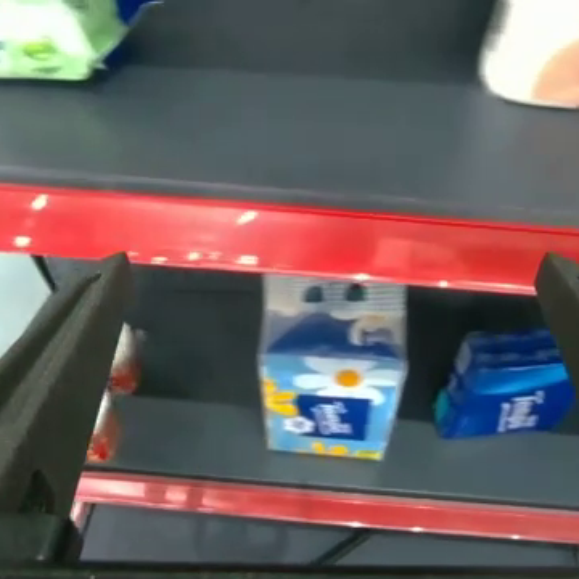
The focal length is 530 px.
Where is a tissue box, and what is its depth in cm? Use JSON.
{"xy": [333, 351], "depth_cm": 48.9}
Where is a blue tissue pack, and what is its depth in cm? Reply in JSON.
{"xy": [509, 394], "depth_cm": 57.9}
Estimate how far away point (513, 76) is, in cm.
35.9
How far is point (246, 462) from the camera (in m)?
0.631
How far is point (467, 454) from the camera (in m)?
0.640
